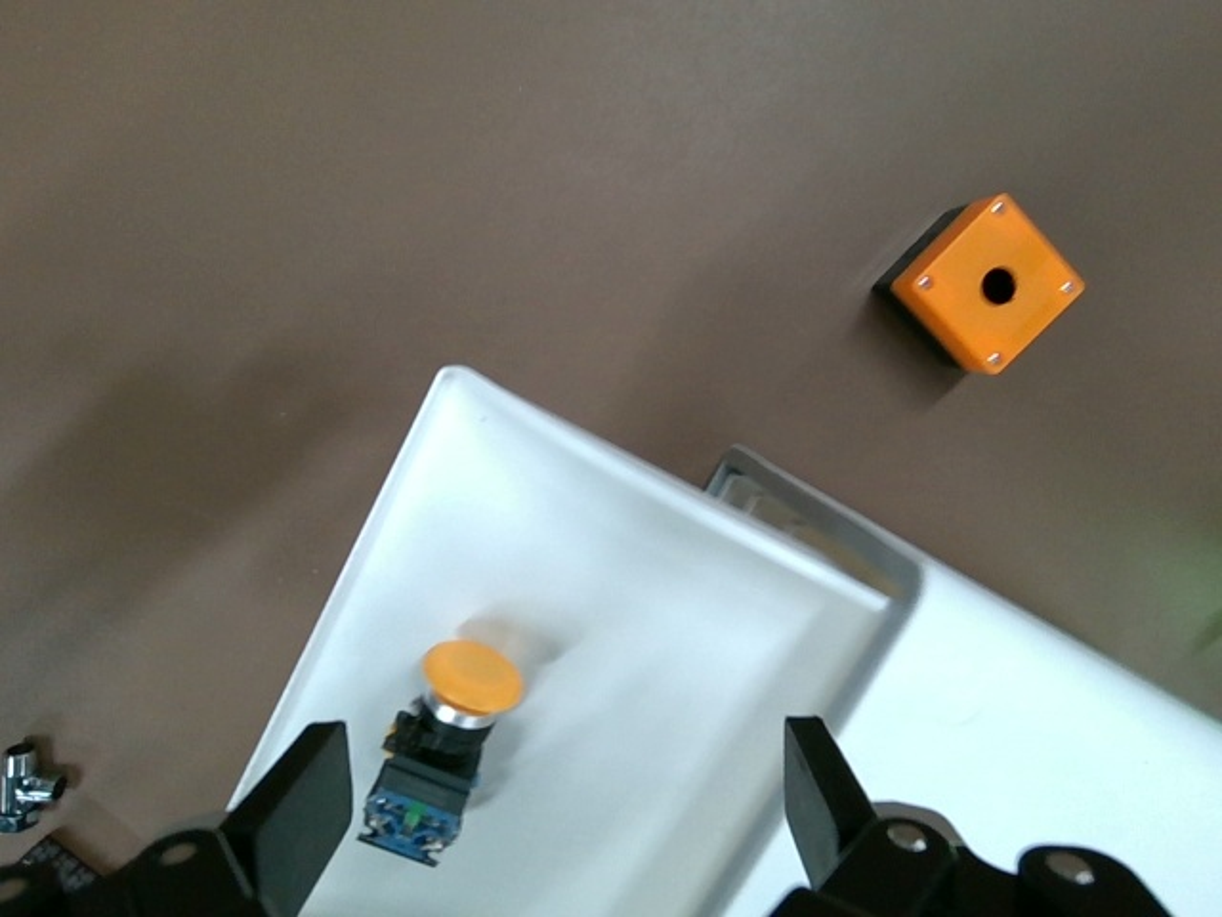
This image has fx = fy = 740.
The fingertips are 13.5 inches off the table.
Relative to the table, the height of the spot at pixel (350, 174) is 0.0 inches.
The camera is 19.4 inches above the table.
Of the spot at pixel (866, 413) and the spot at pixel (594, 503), the spot at pixel (594, 503) is higher.
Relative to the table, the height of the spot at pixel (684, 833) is 8.6 inches.
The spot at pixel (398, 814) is 10.0 inches above the table.
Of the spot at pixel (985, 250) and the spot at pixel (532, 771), the spot at pixel (985, 250) is lower.
